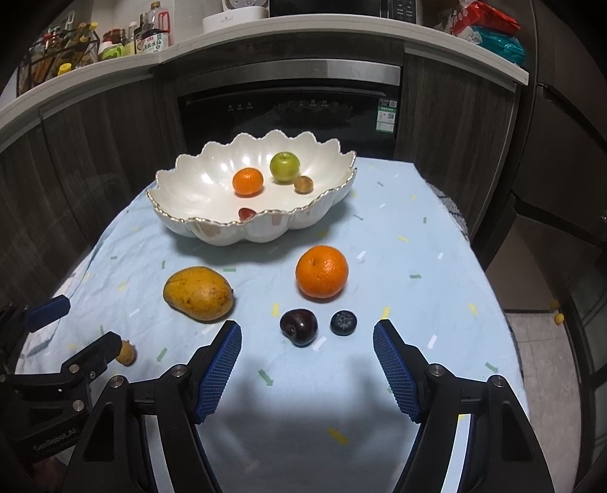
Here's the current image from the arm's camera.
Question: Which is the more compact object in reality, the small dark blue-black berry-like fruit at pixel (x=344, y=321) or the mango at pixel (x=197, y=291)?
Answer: the small dark blue-black berry-like fruit

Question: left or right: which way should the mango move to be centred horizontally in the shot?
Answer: right

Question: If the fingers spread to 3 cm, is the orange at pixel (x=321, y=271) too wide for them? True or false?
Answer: true

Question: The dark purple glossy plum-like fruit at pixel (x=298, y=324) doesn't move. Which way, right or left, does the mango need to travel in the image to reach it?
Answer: right

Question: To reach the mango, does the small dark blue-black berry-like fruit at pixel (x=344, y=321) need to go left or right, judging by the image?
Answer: left

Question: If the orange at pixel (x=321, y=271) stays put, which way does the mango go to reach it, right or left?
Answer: right

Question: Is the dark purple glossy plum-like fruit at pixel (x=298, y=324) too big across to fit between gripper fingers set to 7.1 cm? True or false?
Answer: false

